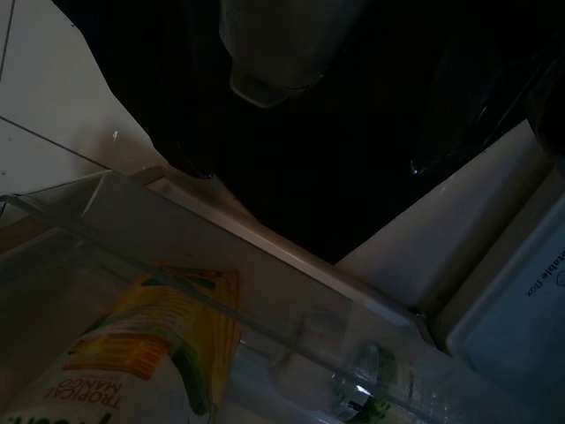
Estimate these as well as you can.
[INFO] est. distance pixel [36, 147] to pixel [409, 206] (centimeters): 63
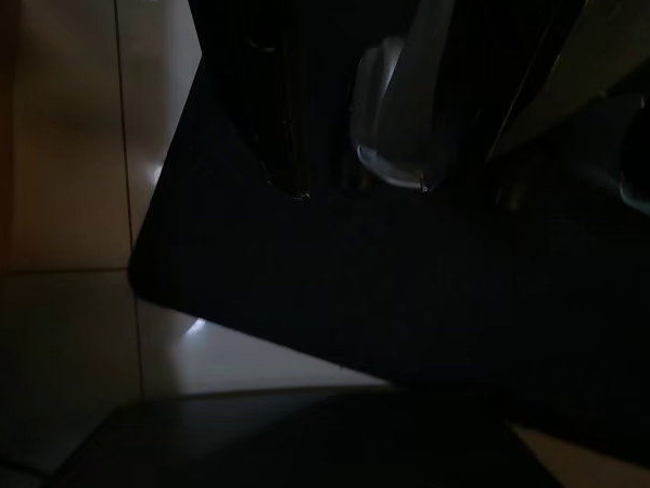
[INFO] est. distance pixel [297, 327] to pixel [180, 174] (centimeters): 28
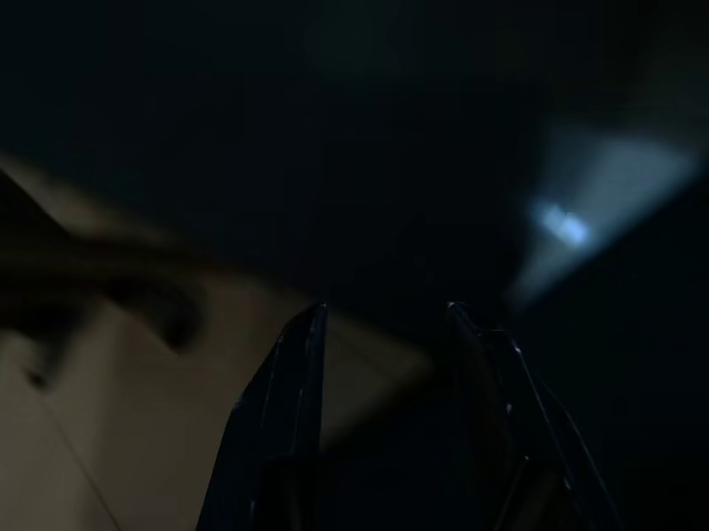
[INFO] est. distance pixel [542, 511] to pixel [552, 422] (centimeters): 2
